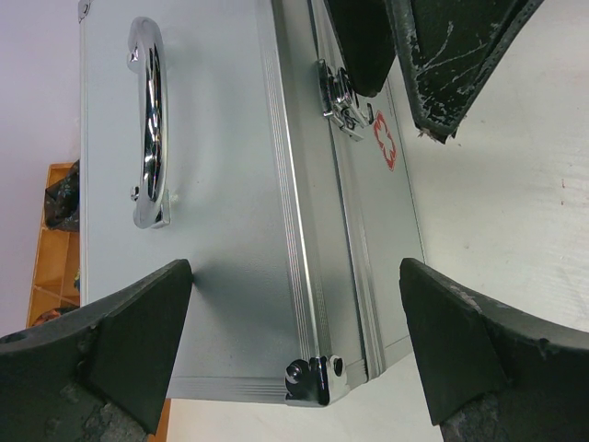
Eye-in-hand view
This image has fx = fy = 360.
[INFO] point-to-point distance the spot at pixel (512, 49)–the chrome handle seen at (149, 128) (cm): 23.5
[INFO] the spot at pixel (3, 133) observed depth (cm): 46.6
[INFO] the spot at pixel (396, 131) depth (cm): 26.3
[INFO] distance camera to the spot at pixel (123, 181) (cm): 18.7
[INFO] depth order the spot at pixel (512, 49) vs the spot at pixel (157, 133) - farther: spot at pixel (512, 49)
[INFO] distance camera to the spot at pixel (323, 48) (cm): 17.0
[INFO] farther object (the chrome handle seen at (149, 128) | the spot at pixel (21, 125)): spot at pixel (21, 125)
